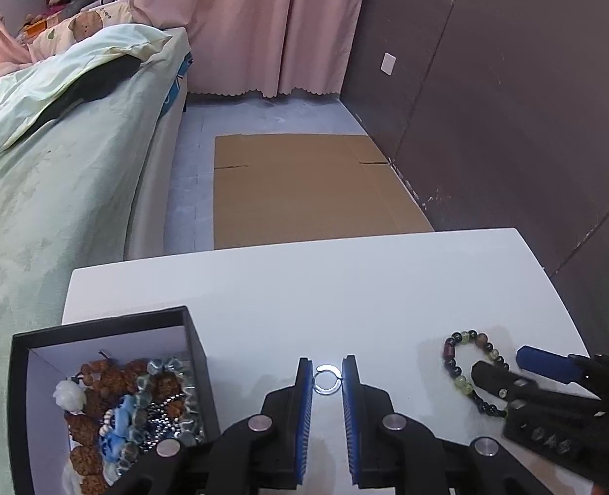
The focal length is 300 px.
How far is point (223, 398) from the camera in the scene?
0.501 feet

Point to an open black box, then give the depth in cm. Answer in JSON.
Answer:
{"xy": [194, 339], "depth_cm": 12.5}

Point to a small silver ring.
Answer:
(327,380)

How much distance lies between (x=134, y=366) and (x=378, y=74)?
140.5 cm

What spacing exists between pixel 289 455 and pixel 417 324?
6.32 inches

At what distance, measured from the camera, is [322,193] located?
1.008m

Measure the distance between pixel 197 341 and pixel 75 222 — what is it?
0.226 m

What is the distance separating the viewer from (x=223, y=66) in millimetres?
1253

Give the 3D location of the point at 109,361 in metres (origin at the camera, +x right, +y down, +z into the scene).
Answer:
(-0.108, 0.057, 0.131)

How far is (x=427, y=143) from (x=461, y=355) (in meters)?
0.934

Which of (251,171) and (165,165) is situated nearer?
(165,165)

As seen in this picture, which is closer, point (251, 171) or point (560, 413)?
point (560, 413)

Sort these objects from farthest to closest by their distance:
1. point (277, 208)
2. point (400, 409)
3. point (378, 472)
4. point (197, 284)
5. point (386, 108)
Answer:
1. point (386, 108)
2. point (277, 208)
3. point (197, 284)
4. point (400, 409)
5. point (378, 472)

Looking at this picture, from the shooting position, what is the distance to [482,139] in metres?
0.705

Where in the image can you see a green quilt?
(32, 172)

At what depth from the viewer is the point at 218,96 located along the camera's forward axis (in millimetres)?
1493

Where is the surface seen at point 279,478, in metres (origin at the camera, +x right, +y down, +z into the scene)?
(-0.008, 0.057, 0.060)

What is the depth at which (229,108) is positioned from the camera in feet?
4.588

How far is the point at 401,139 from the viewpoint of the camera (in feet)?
3.599

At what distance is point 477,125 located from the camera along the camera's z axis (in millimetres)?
714
